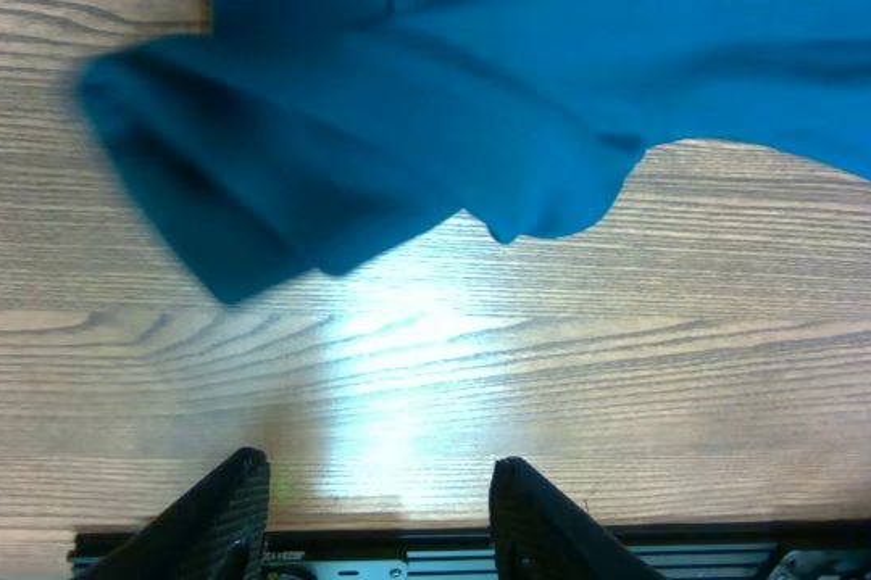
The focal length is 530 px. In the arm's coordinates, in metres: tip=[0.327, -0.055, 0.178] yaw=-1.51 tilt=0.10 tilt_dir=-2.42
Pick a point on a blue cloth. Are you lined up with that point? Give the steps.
Blue cloth: pixel (308, 131)
Spot straight below the gripper: (359, 163)
Offset right in the image ≈ -0.024 m
Offset up in the image ≈ 0.016 m
Image right, in the arm's axes = (cos(yaw), sin(yaw)) = (cos(-1.51), sin(-1.51)) = (0.061, -0.998)
Image up, in the arm's axes = (-sin(yaw), cos(yaw)) = (0.998, 0.061)
Move = offset right × image right + offset up × image up = -0.024 × (0.061, -0.998) + 0.016 × (0.998, 0.061) = (0.015, 0.025) m
New position = tip + move = (0.327, -0.055) + (0.015, 0.025) = (0.342, -0.030) m
Length of the move = √(0.015² + 0.025²) = 0.029 m
Lined up (within 0.02 m)? 0.029 ≥ 0.02, so no
